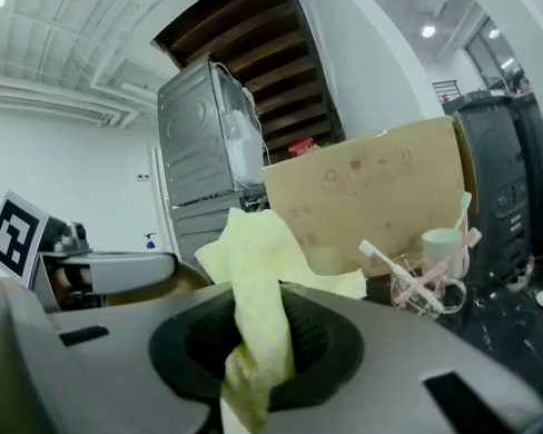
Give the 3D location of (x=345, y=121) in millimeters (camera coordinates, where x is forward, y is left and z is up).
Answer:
(1608, -842, 1030)

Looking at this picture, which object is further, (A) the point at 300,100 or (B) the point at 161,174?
(B) the point at 161,174

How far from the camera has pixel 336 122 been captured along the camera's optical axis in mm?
1812

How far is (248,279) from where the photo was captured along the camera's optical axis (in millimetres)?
100

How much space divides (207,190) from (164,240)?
6.583 feet

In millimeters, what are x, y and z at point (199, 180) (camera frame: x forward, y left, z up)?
(789, 365, 179)

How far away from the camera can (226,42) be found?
980mm

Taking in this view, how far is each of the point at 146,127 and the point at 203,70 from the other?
2.153 metres

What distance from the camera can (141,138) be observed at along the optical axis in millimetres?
1942

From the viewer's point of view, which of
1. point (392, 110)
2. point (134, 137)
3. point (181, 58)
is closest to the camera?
point (392, 110)

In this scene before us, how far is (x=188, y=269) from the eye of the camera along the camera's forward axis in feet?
0.516

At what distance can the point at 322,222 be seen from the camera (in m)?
0.399

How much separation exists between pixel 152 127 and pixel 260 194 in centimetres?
258.8

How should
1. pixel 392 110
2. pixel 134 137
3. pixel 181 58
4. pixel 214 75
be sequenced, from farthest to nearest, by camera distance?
pixel 134 137 > pixel 181 58 > pixel 214 75 > pixel 392 110

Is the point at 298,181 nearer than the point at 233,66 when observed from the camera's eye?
Yes

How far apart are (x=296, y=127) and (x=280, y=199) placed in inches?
74.89

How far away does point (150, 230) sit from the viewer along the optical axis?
2.047 m

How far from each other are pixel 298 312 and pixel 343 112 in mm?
2033

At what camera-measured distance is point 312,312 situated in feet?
0.246

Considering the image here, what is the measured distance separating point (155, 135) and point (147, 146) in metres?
0.276

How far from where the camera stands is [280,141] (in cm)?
208.8

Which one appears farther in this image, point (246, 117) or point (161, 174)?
point (161, 174)

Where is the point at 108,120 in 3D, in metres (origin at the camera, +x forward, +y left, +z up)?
(1.360, 2.097, 1.179)
